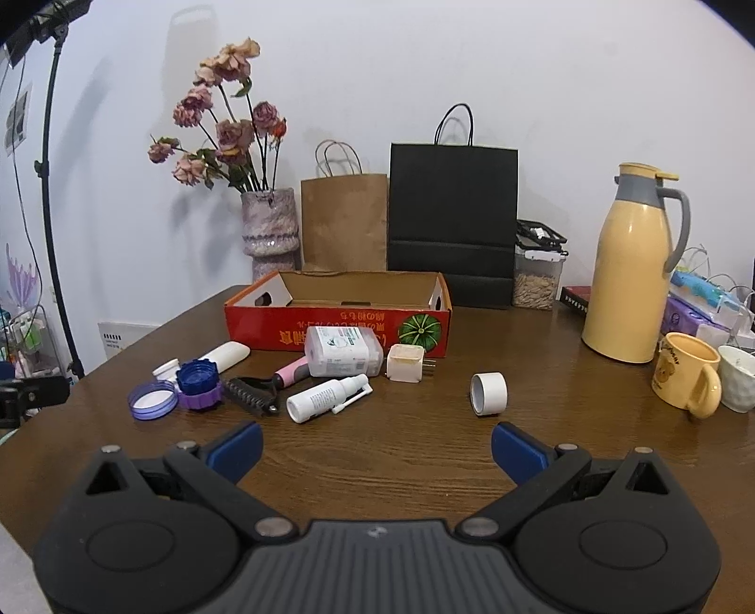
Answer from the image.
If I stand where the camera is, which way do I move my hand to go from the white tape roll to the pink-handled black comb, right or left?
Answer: left
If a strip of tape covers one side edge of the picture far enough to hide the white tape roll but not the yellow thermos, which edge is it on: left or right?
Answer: left
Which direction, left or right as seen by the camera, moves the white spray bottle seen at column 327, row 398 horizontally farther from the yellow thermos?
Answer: left
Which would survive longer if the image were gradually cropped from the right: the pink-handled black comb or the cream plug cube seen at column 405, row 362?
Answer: the pink-handled black comb
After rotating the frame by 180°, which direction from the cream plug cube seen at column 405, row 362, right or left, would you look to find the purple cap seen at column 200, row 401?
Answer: right
